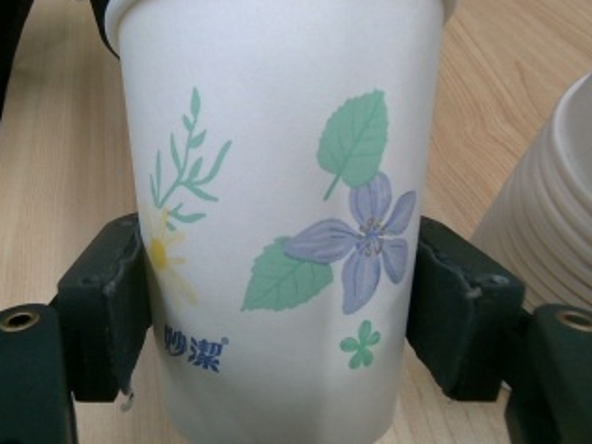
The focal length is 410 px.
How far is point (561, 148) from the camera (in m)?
0.098
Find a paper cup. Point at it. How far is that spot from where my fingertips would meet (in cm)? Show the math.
Where the fingertips would meet: at (269, 242), depth ≈ 11.2 cm
Paper cup: at (280, 83), depth ≈ 5.9 cm
Ahead = object depth - fingertip depth = 5.9 - 11.2 = -5.3 cm
Right of the fingertips ≈ -0.3 cm
Down from the fingertips ≈ -2.6 cm
Straight-line distance = √(ahead² + right² + down²) = √((-5.3)² + (-0.3)² + (-2.6)²) = 5.9 cm
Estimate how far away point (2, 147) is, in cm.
28.5
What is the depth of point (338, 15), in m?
0.057
